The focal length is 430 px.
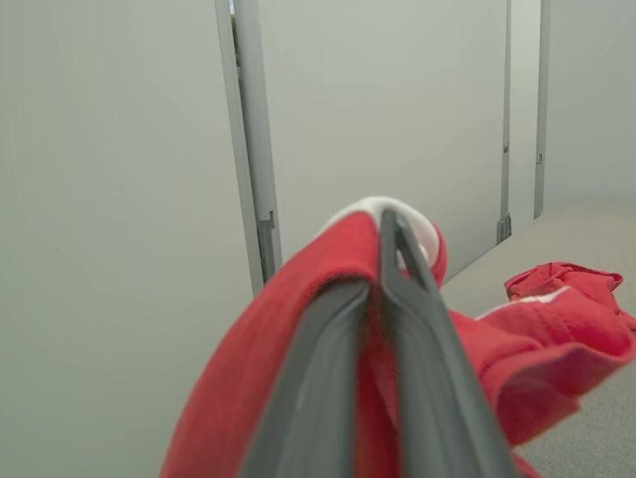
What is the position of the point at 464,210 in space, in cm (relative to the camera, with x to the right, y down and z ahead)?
(48.7, -9.4, 136.6)

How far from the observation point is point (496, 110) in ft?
4.662

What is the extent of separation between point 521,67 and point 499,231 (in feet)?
1.984

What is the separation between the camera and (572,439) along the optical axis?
0.415 m

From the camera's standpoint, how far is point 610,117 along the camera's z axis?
1145 mm

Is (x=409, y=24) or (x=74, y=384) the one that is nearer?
(x=74, y=384)

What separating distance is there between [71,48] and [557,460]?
28.09 inches

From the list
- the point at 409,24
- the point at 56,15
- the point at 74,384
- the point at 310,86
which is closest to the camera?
the point at 56,15

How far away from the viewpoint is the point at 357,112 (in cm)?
91.6

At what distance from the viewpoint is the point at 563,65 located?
3.925 ft

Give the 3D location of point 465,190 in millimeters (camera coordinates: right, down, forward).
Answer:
(487, -157, 1353)

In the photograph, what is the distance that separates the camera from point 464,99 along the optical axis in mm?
1241

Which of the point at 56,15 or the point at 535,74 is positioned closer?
the point at 56,15

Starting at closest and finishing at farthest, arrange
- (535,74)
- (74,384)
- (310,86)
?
(74,384)
(310,86)
(535,74)

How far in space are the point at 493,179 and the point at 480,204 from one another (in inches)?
5.44

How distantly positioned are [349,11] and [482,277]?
1.963 ft

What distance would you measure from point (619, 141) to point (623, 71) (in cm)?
20.7

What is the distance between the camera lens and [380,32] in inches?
36.11

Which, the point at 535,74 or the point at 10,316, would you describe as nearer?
the point at 10,316

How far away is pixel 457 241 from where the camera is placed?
1.344m

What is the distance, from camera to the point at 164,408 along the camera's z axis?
735 millimetres

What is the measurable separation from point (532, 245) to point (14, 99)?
2.917ft

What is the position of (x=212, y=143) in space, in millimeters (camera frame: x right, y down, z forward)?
(-166, -153, 701)
